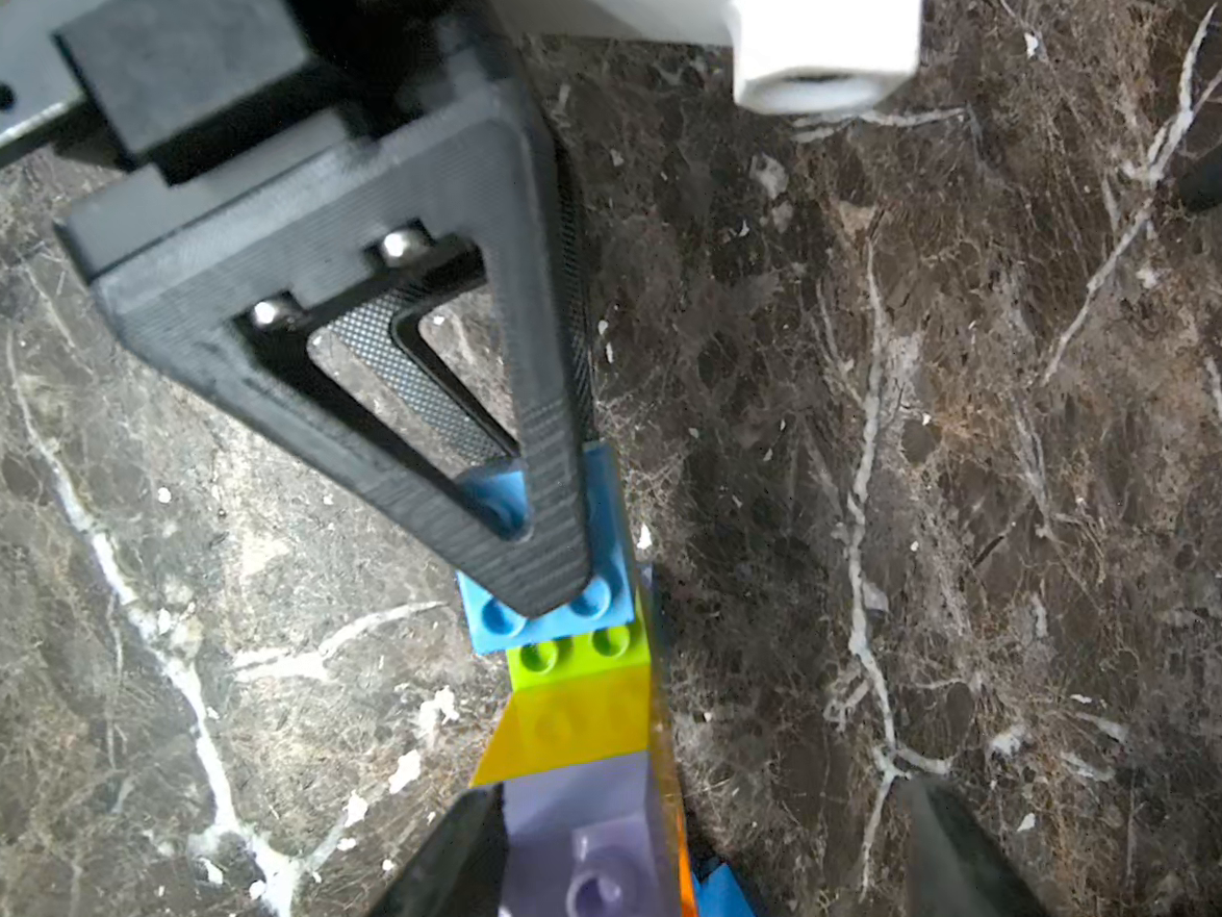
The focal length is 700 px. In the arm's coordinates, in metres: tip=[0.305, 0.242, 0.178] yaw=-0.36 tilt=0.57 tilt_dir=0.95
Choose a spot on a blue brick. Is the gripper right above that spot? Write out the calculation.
Blue brick: pixel (498, 629)
Where the gripper would land: (679, 770)
Error right in the image ~ -0.031 m
Error up in the image ~ 0.017 m
Image right, in the arm's axes = (cos(yaw), sin(yaw)) = (cos(-0.36), sin(-0.36)) = (0.936, -0.352)
Image up, in the arm's axes = (-sin(yaw), cos(yaw)) = (0.352, 0.936)
Move = error right * image right + error up * image up = -0.031 * (0.936, -0.352) + 0.017 * (0.352, 0.936) = (-0.023, 0.027) m
New position = tip + move = (0.305, 0.242) + (-0.023, 0.027) = (0.282, 0.269) m
Distance to move = sqrt((-0.023)**2 + 0.027**2) = 0.035 m
Lined up (within 0.02 m)? 0.035 >= 0.02, so no
